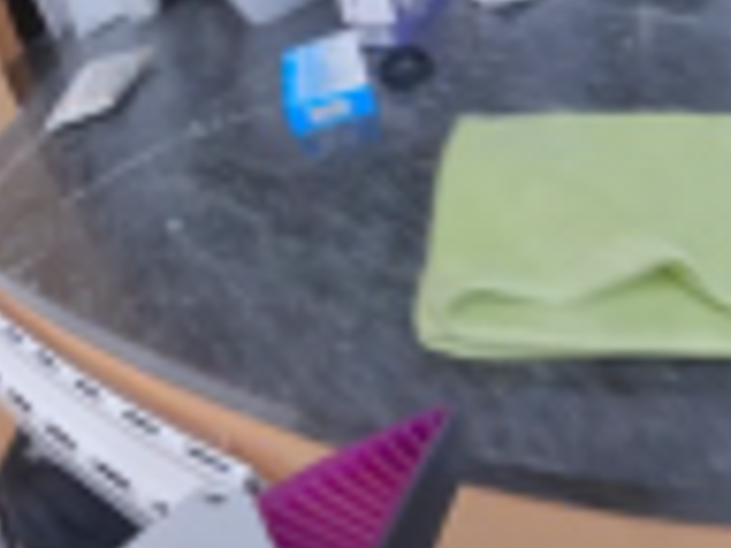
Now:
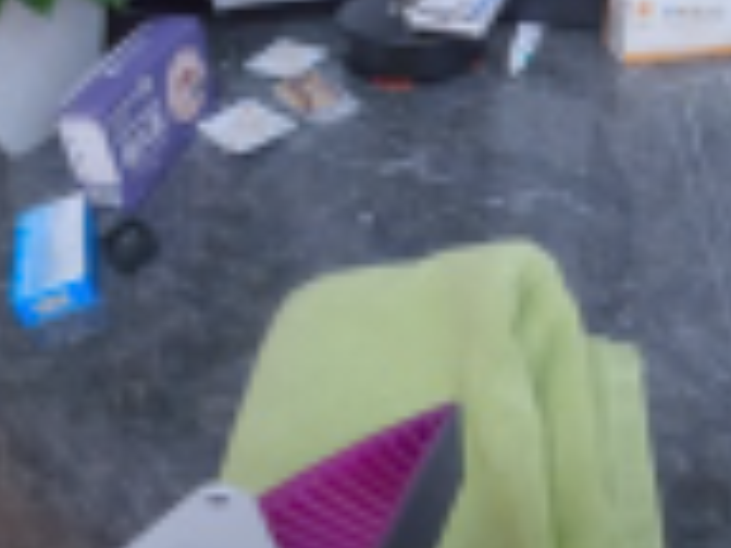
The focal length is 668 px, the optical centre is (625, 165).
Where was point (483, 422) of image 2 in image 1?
out of view
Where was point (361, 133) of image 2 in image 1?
out of view
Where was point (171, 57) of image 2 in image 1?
out of view
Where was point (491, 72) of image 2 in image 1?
out of view
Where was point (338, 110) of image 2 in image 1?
out of view
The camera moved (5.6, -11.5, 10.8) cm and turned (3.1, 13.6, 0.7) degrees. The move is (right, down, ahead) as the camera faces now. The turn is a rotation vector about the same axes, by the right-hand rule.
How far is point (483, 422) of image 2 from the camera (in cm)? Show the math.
In image 1: out of view, so can't triangulate
Depth by eye ≈ 27.8 cm
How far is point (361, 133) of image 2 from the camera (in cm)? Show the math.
In image 1: out of view, so can't triangulate
Depth by eye ≈ 56.2 cm
